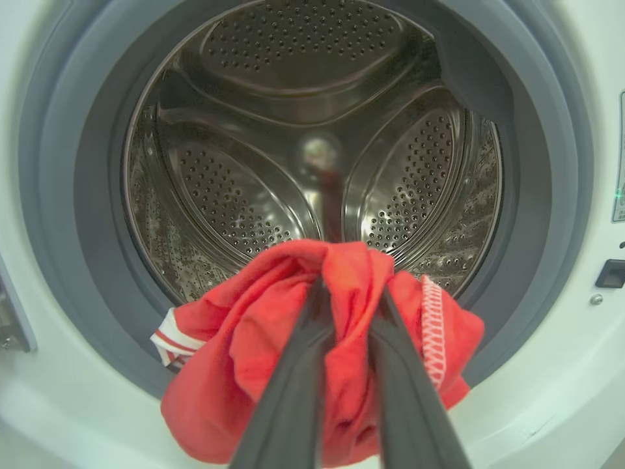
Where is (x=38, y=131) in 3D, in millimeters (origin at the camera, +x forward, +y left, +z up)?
(151, 126, 47)

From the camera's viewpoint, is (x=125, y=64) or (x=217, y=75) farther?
(x=217, y=75)

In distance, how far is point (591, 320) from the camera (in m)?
0.205

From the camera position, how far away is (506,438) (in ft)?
0.807

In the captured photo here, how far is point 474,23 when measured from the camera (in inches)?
5.09

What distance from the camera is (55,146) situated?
0.509 feet

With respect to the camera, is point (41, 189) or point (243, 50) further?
point (243, 50)

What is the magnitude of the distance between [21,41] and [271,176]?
0.377 meters

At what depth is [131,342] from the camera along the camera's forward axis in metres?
0.213

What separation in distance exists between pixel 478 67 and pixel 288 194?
377 millimetres

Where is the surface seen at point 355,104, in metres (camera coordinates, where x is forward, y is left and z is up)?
(0.446, -0.062, 0.187)

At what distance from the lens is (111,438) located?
24.8 centimetres

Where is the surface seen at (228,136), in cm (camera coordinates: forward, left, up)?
(47.7, 12.2, 14.4)

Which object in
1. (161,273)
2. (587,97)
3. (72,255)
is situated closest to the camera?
(587,97)

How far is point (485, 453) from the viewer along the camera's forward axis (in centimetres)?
25.2

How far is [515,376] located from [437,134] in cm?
34.5

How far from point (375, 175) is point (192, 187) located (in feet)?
0.928

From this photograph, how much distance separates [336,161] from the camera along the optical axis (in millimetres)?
492

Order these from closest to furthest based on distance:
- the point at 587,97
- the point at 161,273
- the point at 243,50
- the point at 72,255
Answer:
the point at 587,97
the point at 72,255
the point at 161,273
the point at 243,50

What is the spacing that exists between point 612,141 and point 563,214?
4.7 centimetres

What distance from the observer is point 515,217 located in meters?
0.203

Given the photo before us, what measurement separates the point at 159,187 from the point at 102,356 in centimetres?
28.8

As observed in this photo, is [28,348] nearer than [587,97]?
No
